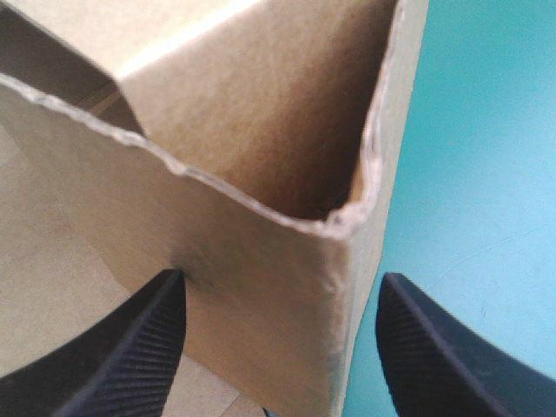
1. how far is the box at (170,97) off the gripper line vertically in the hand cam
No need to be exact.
Just 0.06 meters up.
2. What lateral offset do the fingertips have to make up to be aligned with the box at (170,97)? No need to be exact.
Probably 0.02 meters to the left.
